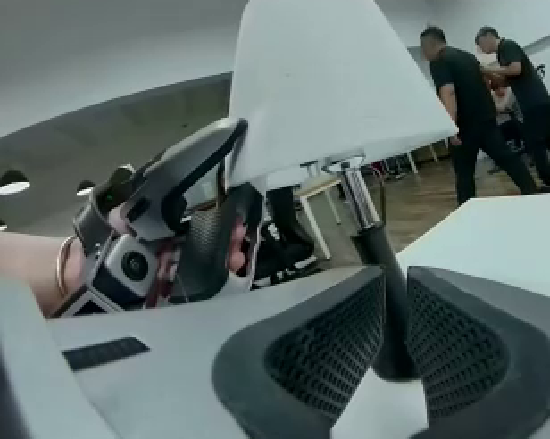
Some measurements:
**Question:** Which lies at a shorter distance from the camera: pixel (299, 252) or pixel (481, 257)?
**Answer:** Pixel (481, 257)

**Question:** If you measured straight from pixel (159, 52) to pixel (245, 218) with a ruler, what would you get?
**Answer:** About 3.10 m

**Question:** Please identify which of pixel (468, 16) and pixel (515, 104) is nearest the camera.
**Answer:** Pixel (515, 104)

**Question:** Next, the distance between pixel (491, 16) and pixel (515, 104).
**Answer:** About 1.75 m

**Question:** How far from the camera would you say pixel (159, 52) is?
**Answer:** About 2.57 m

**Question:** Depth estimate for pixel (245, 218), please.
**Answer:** About 0.21 m

